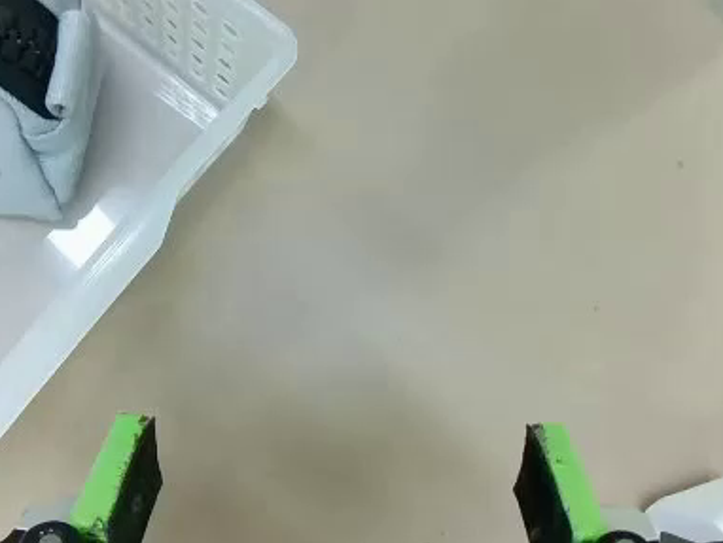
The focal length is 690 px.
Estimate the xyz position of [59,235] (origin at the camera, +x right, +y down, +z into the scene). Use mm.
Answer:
(-109, -12, 234)

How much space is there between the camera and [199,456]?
0.782 feet

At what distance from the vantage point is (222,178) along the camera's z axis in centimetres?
25.0

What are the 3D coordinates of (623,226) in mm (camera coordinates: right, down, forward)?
(104, -17, 259)

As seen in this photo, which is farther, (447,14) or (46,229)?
(447,14)

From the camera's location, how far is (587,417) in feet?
0.820

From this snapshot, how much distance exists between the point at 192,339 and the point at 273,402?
3.7 cm

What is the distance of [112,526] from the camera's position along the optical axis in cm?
10.6

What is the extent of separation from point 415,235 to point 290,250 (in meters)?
0.046

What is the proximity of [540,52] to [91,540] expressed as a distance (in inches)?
9.49

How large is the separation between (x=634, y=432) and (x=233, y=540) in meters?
0.156

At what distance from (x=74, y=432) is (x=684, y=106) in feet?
0.909

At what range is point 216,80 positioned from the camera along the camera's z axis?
22.6 centimetres

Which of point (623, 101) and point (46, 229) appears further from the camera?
point (623, 101)

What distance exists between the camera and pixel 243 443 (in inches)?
9.45

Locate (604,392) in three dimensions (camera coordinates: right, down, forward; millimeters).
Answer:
(93, 47, 252)

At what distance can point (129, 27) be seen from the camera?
0.233m

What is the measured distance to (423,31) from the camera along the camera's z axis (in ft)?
0.860

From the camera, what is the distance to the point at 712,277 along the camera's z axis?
26.0 centimetres

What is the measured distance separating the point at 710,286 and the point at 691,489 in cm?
8.1
